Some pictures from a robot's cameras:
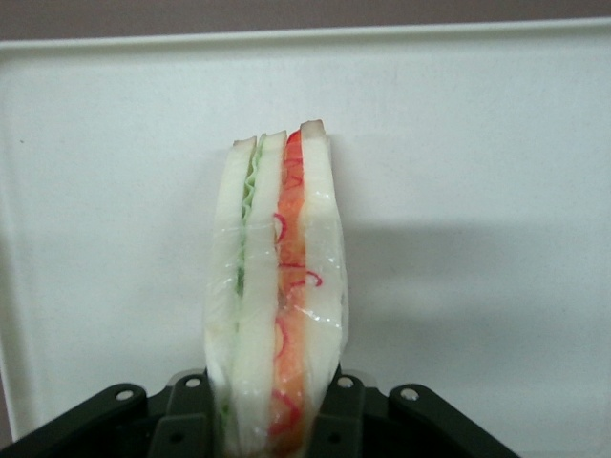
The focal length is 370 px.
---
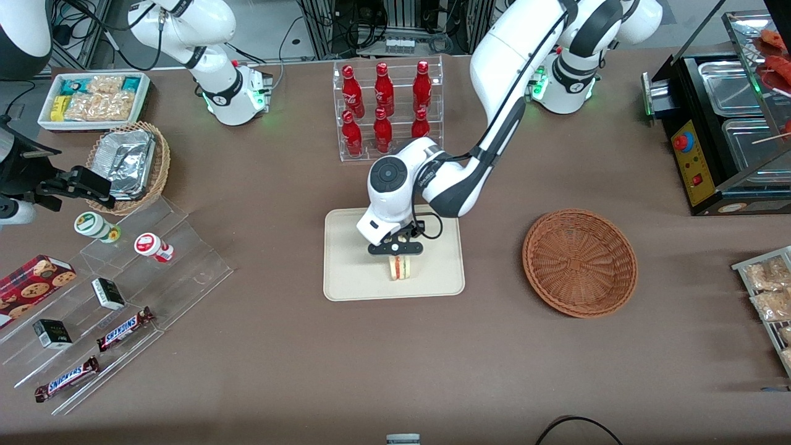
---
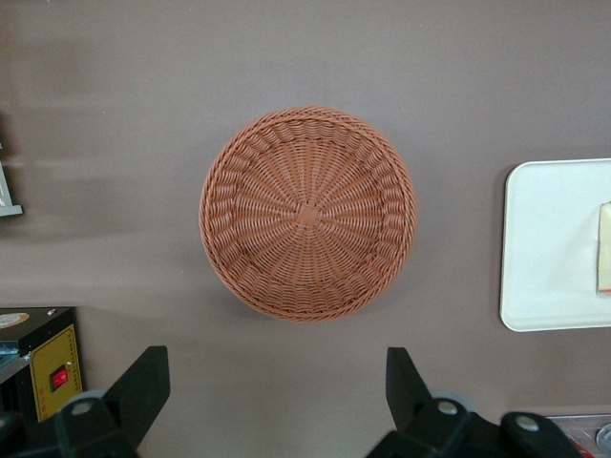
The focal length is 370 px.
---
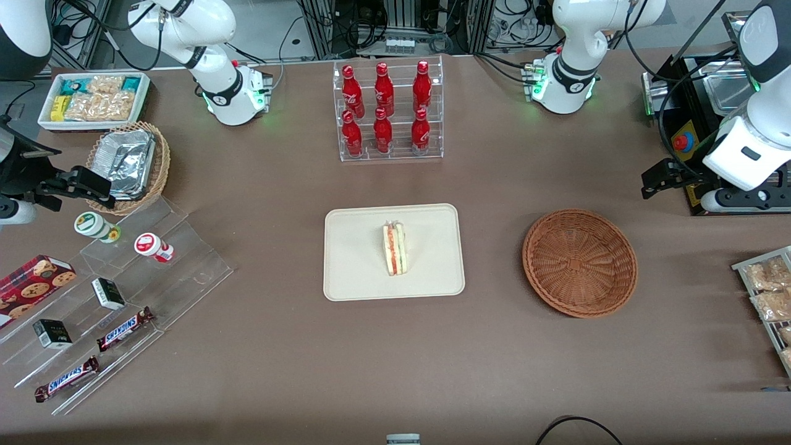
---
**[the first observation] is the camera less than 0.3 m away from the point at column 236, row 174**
yep

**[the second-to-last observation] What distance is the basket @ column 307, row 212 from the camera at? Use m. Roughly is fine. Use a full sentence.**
The basket @ column 307, row 212 appears at a camera distance of 0.54 m.

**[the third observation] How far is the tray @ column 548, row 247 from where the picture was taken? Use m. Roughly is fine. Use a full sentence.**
The depth of the tray @ column 548, row 247 is 0.57 m.

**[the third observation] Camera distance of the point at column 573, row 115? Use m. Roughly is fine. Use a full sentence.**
From the lens, the point at column 573, row 115 is about 0.54 m away.

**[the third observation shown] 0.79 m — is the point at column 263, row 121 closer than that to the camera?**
yep

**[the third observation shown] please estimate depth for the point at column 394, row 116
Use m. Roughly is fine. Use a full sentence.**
The point at column 394, row 116 is at a depth of 0.53 m.

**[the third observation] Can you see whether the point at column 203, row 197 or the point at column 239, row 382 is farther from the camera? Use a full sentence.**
Comparing how far the point at column 203, row 197 and the point at column 239, row 382 are from the camera, the farther is the point at column 239, row 382.

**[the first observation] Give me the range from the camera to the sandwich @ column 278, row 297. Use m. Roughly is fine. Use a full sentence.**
The camera is separated from the sandwich @ column 278, row 297 by 0.13 m.

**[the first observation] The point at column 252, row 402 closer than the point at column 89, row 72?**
yep

